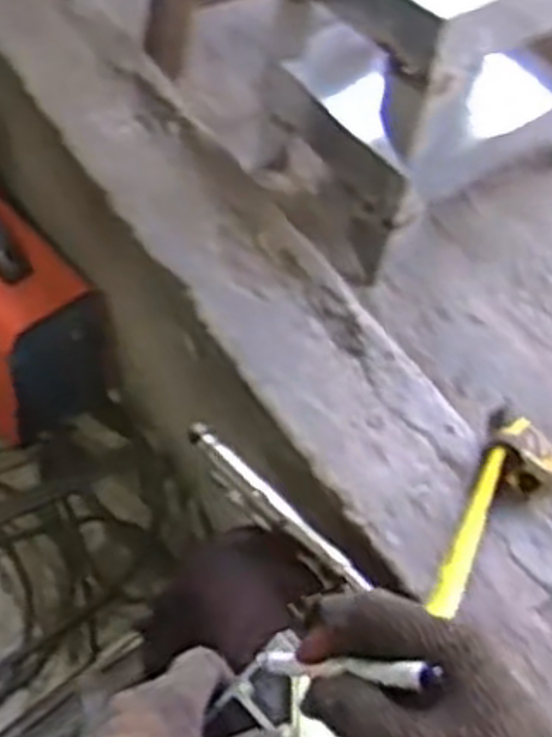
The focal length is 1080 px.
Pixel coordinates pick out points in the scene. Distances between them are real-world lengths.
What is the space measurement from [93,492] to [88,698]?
9.24 inches

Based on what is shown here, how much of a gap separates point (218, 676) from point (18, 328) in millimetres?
628

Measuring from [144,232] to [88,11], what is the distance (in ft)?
1.096

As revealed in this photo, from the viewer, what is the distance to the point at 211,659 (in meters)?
0.636

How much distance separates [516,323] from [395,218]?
19.1 centimetres

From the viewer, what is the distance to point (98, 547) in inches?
48.67

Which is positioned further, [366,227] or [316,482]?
[366,227]

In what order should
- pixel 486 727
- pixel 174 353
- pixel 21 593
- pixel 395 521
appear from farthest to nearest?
pixel 21 593 > pixel 174 353 > pixel 395 521 > pixel 486 727

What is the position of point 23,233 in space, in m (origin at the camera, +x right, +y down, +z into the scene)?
(-0.290, -0.155, 1.228)

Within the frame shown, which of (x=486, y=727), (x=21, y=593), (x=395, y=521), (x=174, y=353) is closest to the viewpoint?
(x=486, y=727)

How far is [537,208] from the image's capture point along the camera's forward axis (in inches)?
49.08

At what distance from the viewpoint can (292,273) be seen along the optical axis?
1.024 metres

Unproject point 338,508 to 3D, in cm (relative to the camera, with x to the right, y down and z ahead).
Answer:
(5.1, 11.1, 90.4)

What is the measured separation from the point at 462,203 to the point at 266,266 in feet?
1.016

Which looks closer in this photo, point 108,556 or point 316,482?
point 316,482

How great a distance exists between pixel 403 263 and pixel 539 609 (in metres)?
0.428

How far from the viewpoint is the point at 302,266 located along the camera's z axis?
1.030m

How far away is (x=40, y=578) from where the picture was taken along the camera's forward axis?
122.3 centimetres

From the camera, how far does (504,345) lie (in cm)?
112.0

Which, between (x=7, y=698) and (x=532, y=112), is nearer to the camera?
(x=7, y=698)

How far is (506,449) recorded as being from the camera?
88.8cm

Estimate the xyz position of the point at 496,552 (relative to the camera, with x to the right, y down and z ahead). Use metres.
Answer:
(0.173, 0.142, 0.880)

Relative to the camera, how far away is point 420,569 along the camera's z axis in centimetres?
85.9
